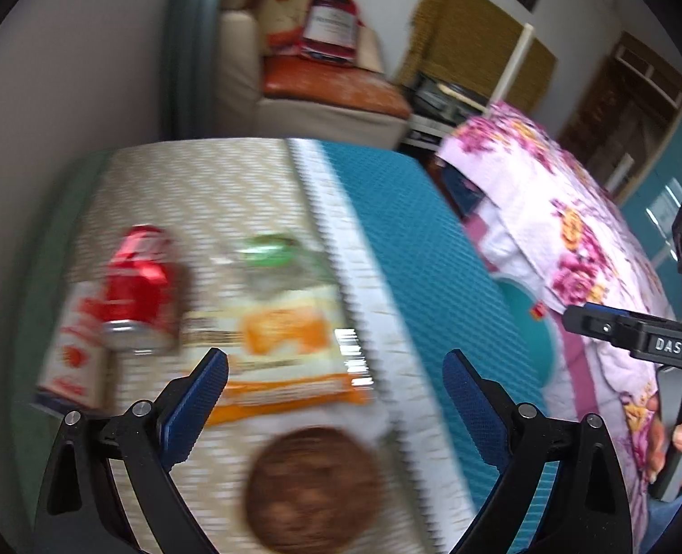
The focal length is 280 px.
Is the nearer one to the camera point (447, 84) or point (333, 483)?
point (333, 483)

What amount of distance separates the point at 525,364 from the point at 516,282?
23.0 centimetres

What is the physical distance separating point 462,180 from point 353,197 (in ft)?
1.860

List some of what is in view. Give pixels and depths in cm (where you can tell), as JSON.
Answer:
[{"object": "woven yellowish panel", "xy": [467, 43]}, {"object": "table", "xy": [197, 187], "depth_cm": 28.5}, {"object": "red can", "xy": [138, 286], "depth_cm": 15.7}, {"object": "cream armchair", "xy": [242, 75], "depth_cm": 71.5}]

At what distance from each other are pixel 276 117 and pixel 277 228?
0.837 m

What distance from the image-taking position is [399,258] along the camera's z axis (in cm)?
31.1

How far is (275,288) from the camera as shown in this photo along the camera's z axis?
0.221 meters

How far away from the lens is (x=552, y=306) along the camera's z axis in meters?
0.482

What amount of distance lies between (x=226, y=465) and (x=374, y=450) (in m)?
0.113

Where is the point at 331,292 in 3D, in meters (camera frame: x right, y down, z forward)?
(-0.008, 0.014, 0.242)

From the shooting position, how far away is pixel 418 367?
23.9 cm

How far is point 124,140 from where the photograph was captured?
0.483 meters

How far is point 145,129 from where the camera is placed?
2.033ft

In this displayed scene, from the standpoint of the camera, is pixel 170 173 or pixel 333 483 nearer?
pixel 333 483

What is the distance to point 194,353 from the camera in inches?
6.72

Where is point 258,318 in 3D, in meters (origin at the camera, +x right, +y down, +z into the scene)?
(-0.063, 0.032, 0.205)

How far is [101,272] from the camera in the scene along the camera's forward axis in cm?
19.3

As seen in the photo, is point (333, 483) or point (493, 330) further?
point (493, 330)
